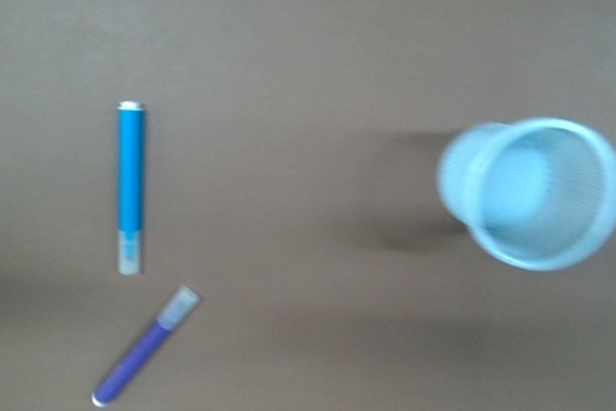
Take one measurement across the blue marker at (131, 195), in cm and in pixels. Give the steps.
True size ≈ 13.5 cm
Opposite edges: (131, 102), (131, 273)
Apparent size = 273 - 102 = 171 px
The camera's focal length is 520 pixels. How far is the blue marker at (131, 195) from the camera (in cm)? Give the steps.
Depth = focal length * true size / apparent size = 520 * 13.5 / 171 = 41.1 cm
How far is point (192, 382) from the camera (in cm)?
44.7
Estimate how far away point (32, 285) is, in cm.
42.9
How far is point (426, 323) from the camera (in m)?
0.431
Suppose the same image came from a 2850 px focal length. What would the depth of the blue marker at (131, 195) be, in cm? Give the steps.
Depth = focal length * true size / apparent size = 2850 * 13.5 / 171 = 225.0 cm
